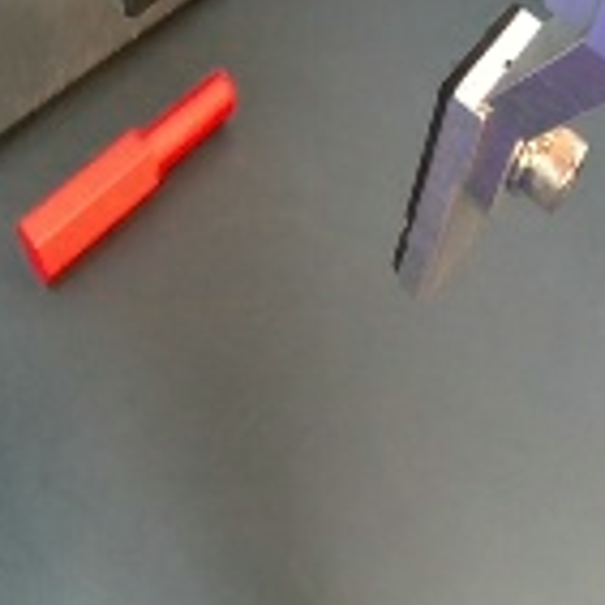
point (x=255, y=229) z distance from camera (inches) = 10.9
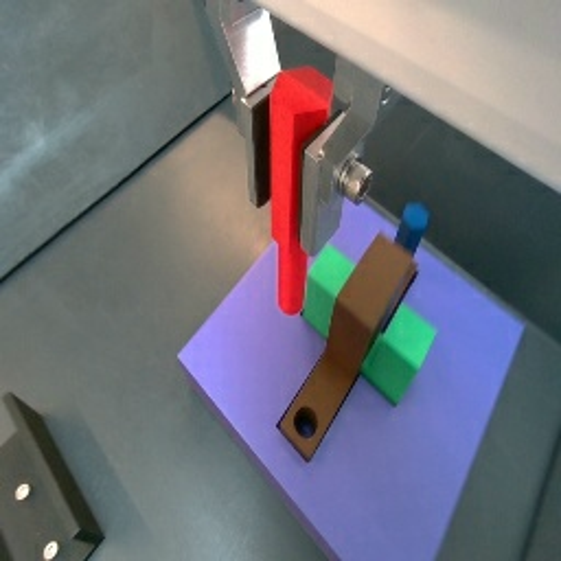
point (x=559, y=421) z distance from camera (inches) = 13.2
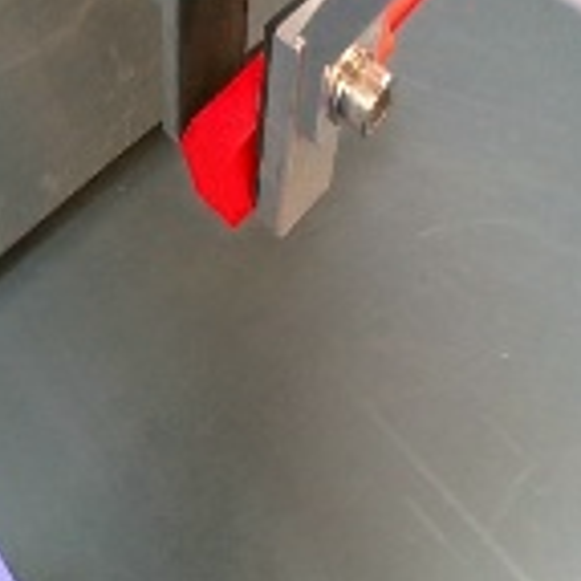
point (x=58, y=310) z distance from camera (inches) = 7.6
